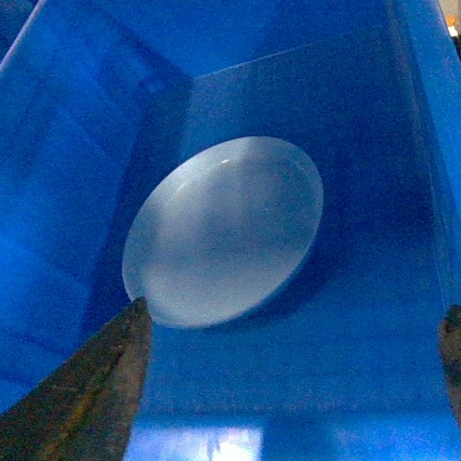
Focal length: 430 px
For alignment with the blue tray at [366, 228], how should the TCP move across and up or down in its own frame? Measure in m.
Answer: Right: 0.074 m, then down: 0.104 m.
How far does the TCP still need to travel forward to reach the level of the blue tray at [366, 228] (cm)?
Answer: About 20.9 cm.
